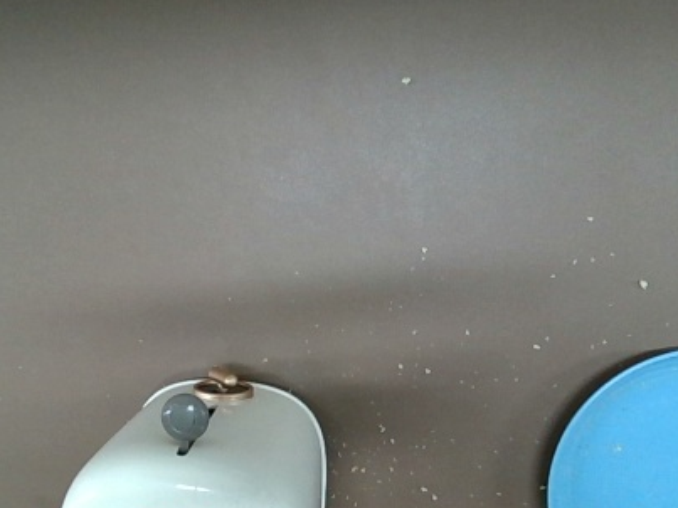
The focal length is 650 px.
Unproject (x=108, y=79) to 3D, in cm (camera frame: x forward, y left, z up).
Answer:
(44.8, 15.8, 11.8)

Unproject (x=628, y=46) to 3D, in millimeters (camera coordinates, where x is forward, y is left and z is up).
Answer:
(443, -185, 132)

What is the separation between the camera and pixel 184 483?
30.0cm

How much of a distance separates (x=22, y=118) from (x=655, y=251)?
0.441 m

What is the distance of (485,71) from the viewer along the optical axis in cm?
44.5

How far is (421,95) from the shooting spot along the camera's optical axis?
1.464 ft

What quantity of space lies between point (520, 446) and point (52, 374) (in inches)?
13.43

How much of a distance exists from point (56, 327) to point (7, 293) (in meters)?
0.043

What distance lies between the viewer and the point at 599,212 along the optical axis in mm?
449

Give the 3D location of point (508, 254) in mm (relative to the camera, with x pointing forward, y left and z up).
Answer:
(451, -115, -1)

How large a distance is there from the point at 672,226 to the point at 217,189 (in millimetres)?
306

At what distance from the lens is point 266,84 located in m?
0.447

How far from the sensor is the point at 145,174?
0.451 meters

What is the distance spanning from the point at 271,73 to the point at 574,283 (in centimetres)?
24.9

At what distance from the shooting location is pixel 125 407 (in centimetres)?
45.9

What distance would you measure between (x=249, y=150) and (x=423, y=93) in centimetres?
12.1

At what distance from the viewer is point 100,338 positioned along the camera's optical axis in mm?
457

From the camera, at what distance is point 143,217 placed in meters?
0.452
